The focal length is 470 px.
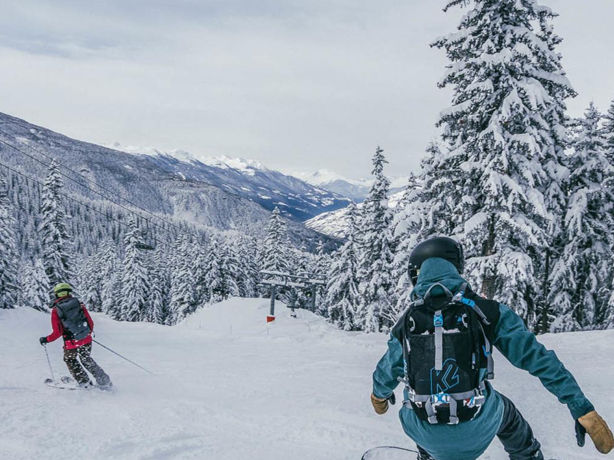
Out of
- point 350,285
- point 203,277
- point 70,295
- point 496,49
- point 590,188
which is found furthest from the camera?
point 203,277

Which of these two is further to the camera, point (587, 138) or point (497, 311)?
point (587, 138)

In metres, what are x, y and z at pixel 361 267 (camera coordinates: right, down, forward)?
(4.11, 2.90, 34.72)

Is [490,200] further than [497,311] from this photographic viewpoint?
Yes

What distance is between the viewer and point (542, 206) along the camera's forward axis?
1461cm

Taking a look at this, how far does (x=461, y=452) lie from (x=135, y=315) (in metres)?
57.6

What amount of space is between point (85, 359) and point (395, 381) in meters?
6.58

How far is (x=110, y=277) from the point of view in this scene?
77.2 metres

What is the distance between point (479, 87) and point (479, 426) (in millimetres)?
13802

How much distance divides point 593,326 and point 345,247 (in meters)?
19.5

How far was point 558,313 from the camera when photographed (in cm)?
2378

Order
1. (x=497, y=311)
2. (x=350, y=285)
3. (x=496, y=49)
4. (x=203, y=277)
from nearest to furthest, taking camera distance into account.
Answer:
(x=497, y=311)
(x=496, y=49)
(x=350, y=285)
(x=203, y=277)

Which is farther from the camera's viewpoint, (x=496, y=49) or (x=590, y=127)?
(x=590, y=127)

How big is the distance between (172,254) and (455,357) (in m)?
76.5

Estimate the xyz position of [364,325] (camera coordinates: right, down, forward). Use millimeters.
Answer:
(3929, 6494, 31290)

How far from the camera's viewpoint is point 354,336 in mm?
18082

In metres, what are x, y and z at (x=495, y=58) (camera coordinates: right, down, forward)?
(5.82, -5.26, 14.40)

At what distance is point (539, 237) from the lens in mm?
15016

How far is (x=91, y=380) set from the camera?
8.27m

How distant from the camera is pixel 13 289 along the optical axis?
42.5 metres

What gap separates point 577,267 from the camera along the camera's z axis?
76.3 feet

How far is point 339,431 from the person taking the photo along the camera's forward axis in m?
5.85

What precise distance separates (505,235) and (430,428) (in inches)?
534
